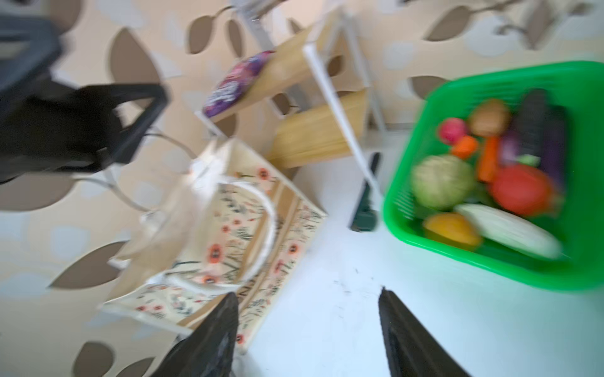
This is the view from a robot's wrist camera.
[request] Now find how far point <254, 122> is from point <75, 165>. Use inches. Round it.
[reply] That's roughly 21in.
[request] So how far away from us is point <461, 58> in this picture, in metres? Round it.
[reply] 0.43m, roughly.
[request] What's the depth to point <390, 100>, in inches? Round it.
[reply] The depth is 24in.
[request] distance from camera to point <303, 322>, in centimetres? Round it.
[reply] I'd say 45cm.
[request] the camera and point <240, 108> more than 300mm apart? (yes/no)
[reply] yes
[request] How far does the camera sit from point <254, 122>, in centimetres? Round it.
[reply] Approximately 69cm.
